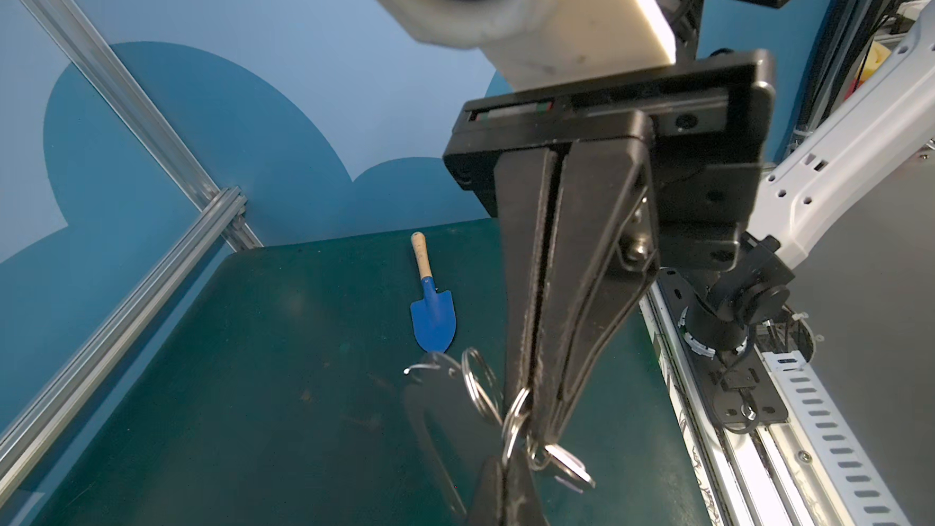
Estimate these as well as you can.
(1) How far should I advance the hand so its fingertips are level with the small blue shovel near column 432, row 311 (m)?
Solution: 0.357 metres
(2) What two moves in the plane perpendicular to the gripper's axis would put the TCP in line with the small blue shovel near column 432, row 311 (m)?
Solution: left: 0.089 metres, down: 0.187 metres
